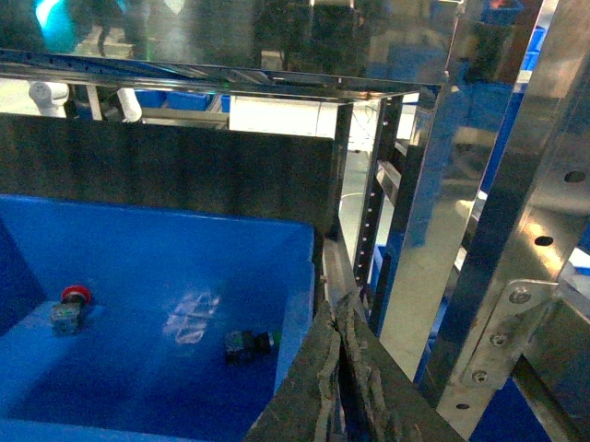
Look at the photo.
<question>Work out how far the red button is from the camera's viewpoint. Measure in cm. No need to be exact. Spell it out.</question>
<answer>Fifty-four centimetres</answer>
